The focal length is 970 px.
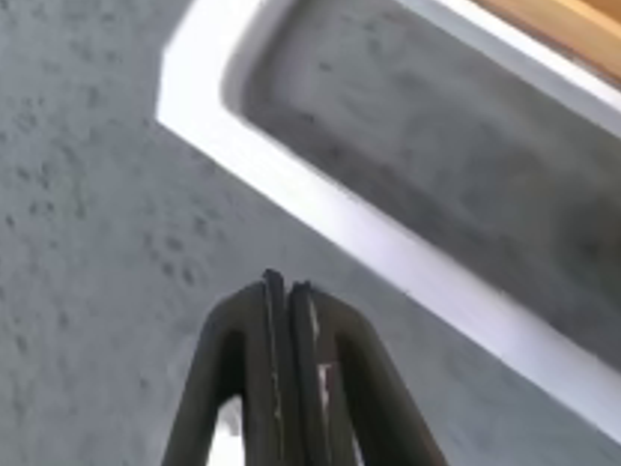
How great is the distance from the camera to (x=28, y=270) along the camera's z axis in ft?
0.88

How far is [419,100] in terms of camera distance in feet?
0.82

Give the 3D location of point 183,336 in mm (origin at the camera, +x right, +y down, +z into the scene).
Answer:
(-34, 28, 257)

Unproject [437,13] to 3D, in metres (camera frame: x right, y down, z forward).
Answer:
(0.029, -0.051, 0.241)

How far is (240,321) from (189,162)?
15.3cm

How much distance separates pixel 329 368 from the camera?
0.10 meters

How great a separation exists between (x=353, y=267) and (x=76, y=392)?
3.31 inches

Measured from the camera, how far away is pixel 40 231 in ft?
0.88

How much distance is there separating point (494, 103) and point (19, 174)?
0.13 meters

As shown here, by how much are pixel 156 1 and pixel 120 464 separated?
0.412ft

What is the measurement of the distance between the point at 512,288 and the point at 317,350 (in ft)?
0.47

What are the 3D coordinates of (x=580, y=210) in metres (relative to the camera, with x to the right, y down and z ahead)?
(0.063, -0.004, 0.241)

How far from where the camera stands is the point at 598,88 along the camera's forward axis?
0.20 m

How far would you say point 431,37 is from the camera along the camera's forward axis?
0.25 meters

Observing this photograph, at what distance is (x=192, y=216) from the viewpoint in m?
0.26

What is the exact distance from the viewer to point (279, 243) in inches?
10.03

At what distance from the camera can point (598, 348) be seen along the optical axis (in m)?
0.24
